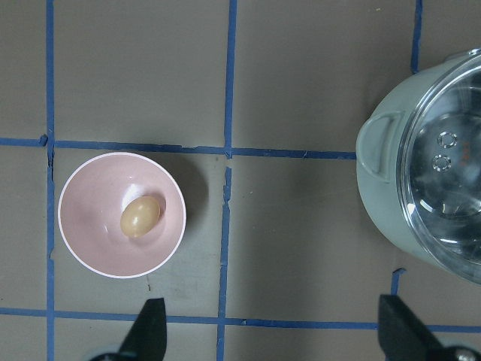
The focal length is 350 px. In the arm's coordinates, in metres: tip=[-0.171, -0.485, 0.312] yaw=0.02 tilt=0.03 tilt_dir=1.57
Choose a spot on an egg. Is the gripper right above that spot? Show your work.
Egg: pixel (140, 214)
Spot straight below the gripper: (251, 206)
Error right in the picture ≈ -0.141 m
Error up in the picture ≈ -0.004 m
Picture right, in the arm's axes = (cos(yaw), sin(yaw)) = (cos(0.02), sin(0.02)) = (1.000, 0.020)
Picture up, in the arm's axes = (-sin(yaw), cos(yaw)) = (-0.020, 1.000)
Move = error right × picture right + error up × picture up = -0.141 × (1.000, 0.020) + (-0.004) × (-0.020, 1.000) = (-0.141, -0.007) m
Goal = tip + move = (-0.171, -0.485) + (-0.141, -0.007) = (-0.312, -0.492) m
Length of the move = √((-0.141)² + (-0.007)²) = 0.141 m
Lined up (within 0.02 m)? 0.141 ≥ 0.02, so no
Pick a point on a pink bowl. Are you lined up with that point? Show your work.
Pink bowl: pixel (95, 195)
Spot straight below the gripper: (251, 206)
Error right in the picture ≈ -0.204 m
Error up in the picture ≈ 0.019 m
Picture right, in the arm's axes = (cos(yaw), sin(yaw)) = (cos(0.02), sin(0.02)) = (1.000, 0.020)
Picture up, in the arm's axes = (-sin(yaw), cos(yaw)) = (-0.020, 1.000)
Move = error right × picture right + error up × picture up = -0.204 × (1.000, 0.020) + 0.019 × (-0.020, 1.000) = (-0.204, 0.015) m
Goal = tip + move = (-0.171, -0.485) + (-0.204, 0.015) = (-0.375, -0.470) m
Length of the move = √((-0.204)² + 0.015²) = 0.205 m
Lined up (within 0.02 m)? 0.205 ≥ 0.02, so no
